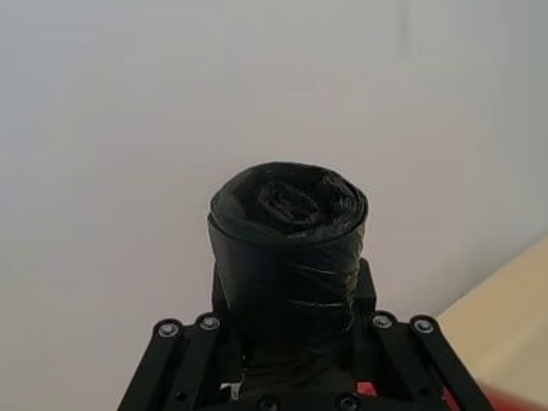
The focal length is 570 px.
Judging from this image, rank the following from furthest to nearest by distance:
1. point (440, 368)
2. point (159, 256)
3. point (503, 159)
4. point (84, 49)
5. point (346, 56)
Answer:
point (503, 159) > point (346, 56) > point (159, 256) > point (84, 49) > point (440, 368)

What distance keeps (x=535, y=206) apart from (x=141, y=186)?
0.56m

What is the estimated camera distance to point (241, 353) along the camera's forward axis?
0.15 metres

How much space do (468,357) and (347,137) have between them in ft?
0.77

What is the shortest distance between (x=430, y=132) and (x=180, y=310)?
0.34m

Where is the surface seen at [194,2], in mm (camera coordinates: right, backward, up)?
(-60, -436, 155)

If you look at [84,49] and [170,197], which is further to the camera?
[170,197]

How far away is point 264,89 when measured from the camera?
48.1 cm

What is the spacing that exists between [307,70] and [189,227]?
178mm

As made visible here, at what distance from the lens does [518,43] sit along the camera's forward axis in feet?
2.30

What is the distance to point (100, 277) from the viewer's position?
0.41 meters

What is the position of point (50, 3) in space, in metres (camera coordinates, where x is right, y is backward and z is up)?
(-0.147, -0.375, 0.133)

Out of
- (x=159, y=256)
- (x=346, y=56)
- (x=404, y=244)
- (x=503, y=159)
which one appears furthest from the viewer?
(x=503, y=159)

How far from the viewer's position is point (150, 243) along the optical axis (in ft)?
1.41

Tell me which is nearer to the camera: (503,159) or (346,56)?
(346,56)

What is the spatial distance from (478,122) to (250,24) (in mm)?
332

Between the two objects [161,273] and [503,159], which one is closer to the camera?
[161,273]

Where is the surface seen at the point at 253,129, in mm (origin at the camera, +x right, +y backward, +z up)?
(-17, -477, 64)

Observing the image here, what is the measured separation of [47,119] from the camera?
38.1 cm

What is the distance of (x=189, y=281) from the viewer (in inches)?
17.84

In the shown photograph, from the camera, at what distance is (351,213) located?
0.14 m

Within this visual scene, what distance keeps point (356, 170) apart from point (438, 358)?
42.1cm

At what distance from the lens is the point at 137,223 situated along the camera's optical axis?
42.4 cm
